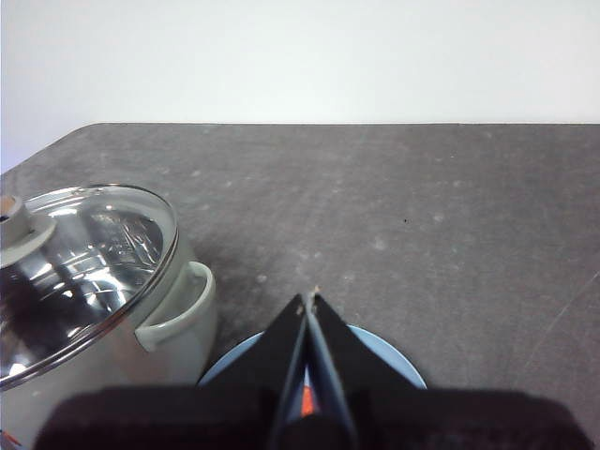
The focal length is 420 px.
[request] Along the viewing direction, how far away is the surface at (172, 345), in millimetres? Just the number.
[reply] 316
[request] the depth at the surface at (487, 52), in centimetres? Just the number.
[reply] 65.2
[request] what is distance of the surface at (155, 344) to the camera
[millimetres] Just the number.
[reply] 297
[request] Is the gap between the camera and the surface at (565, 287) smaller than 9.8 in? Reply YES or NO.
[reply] NO
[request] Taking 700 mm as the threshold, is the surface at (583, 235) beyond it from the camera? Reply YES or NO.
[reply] NO
